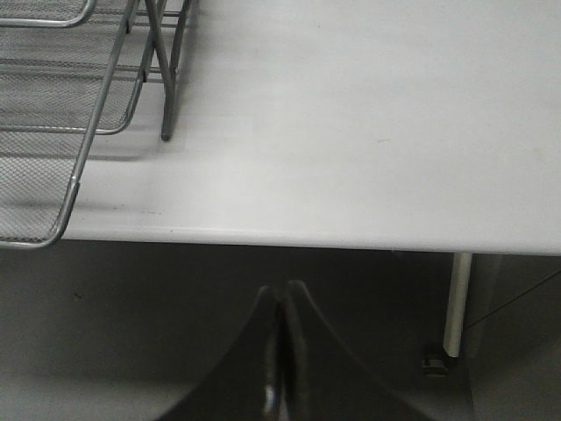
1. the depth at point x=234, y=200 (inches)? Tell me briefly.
The distance from the camera to point x=234, y=200 is 17.5 inches.
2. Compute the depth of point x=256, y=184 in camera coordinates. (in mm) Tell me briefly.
From the viewpoint of this photo, point x=256, y=184 is 454 millimeters away.
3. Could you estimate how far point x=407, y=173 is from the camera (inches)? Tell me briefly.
Along the camera's viewing axis, point x=407, y=173 is 18.2 inches out.
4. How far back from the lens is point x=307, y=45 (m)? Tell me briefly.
From the lens, point x=307, y=45 is about 0.557 meters away.
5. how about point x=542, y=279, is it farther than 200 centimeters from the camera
Nope.
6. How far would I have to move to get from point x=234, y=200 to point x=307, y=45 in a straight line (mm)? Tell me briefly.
Measured in 3D, the distance from point x=234, y=200 to point x=307, y=45 is 243 millimeters.
